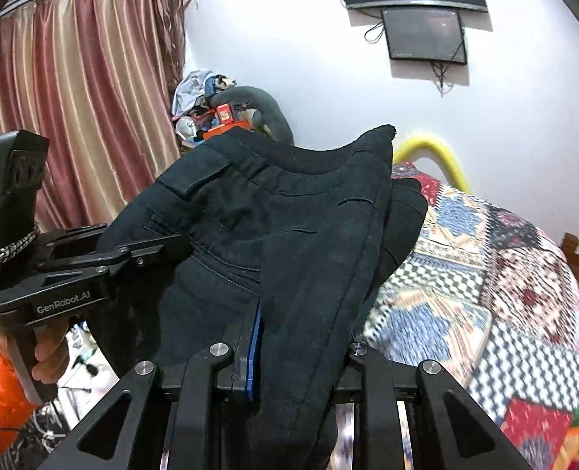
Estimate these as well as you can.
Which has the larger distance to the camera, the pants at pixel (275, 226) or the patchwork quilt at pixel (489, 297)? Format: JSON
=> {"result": "patchwork quilt"}
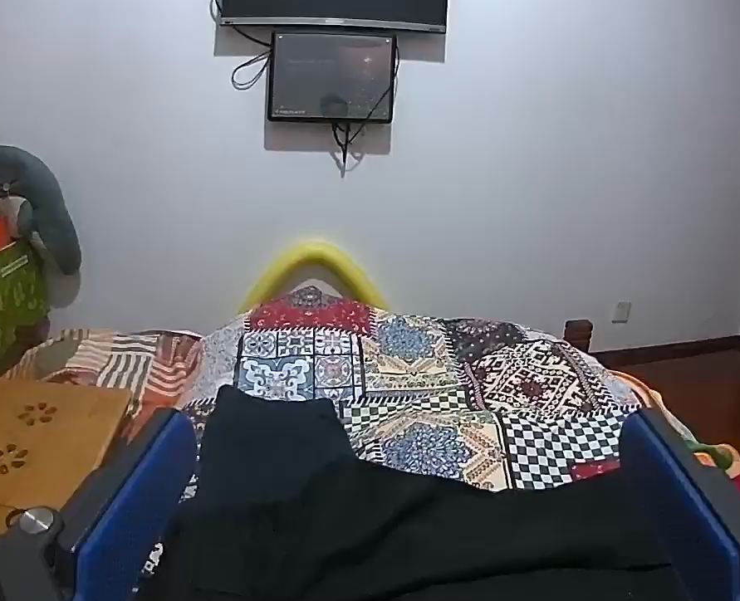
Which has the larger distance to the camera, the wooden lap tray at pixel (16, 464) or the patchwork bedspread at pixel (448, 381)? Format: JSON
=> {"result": "patchwork bedspread"}
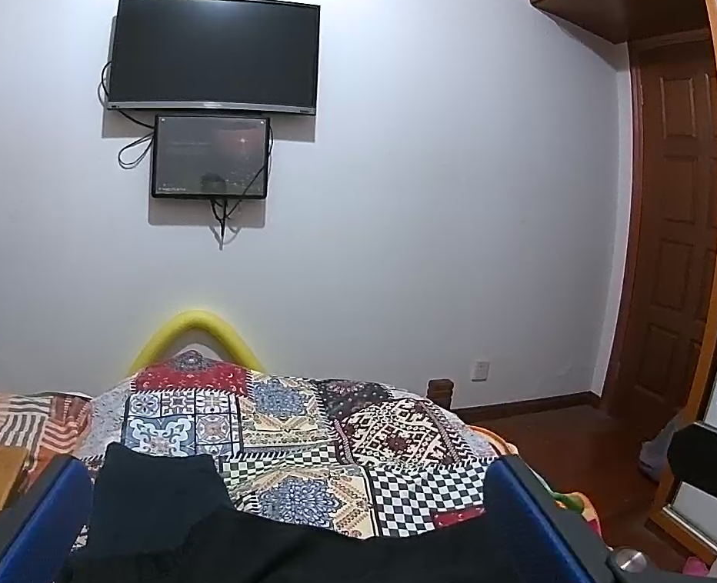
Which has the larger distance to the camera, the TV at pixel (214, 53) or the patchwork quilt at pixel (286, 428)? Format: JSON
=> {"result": "TV"}
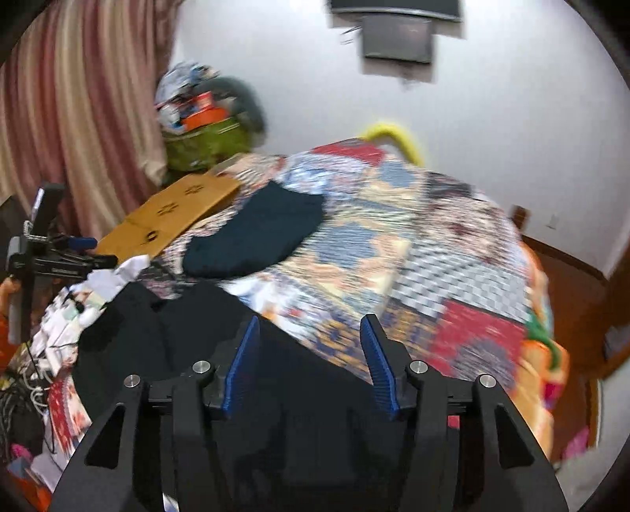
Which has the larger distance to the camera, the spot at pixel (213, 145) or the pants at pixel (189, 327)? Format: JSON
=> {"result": "spot at pixel (213, 145)"}
